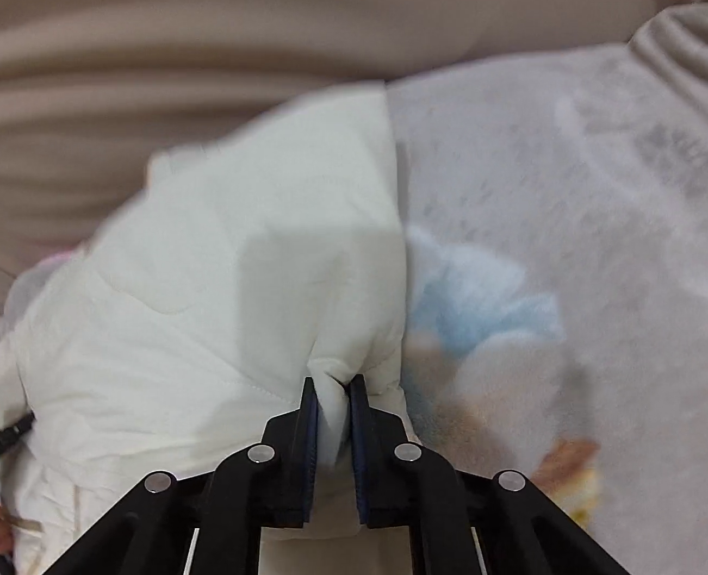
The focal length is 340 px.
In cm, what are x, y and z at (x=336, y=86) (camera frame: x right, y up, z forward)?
(-1.3, 17.5, 25.4)

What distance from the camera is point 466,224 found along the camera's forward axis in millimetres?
166

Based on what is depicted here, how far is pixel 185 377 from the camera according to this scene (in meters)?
0.148

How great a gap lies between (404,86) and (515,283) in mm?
199

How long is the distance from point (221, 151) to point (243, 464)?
0.183 m

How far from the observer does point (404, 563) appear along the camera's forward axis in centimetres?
9.3

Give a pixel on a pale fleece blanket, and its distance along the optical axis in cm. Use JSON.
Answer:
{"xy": [607, 212], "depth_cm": 13.4}

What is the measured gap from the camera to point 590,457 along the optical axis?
0.308 feet

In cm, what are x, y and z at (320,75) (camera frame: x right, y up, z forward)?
(-2.6, 17.8, 24.0)

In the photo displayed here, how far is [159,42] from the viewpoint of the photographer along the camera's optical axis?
0.571 feet

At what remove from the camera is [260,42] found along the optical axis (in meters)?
0.199

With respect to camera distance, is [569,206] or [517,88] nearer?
[569,206]

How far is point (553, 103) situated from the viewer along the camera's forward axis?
0.177 m

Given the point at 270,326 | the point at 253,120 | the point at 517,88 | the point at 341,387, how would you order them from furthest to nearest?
the point at 253,120, the point at 517,88, the point at 270,326, the point at 341,387

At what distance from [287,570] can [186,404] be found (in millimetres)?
92

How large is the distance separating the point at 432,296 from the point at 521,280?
0.144 feet

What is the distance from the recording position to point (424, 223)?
17.8 centimetres
